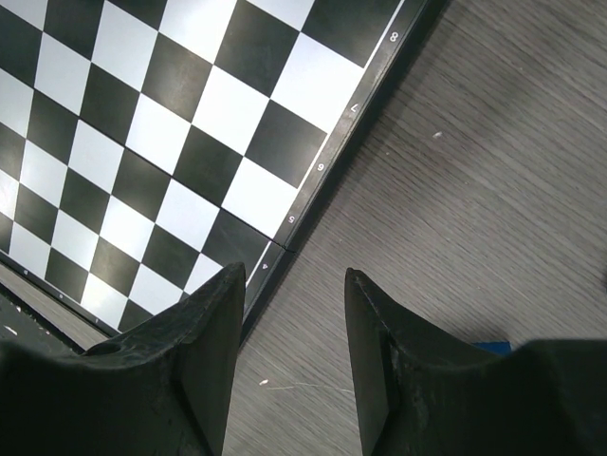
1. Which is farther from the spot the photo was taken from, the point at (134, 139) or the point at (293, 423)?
That's the point at (293, 423).
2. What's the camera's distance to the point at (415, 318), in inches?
Roughly 3.8 inches from the viewpoint.
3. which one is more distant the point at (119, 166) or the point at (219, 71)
That's the point at (119, 166).
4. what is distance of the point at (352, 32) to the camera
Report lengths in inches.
Estimated at 6.7 inches.
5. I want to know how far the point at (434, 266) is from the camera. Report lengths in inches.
Roughly 8.4 inches from the viewpoint.
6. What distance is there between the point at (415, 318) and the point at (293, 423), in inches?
8.9 inches or so.
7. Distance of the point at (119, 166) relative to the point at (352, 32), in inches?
Roughly 5.7 inches.
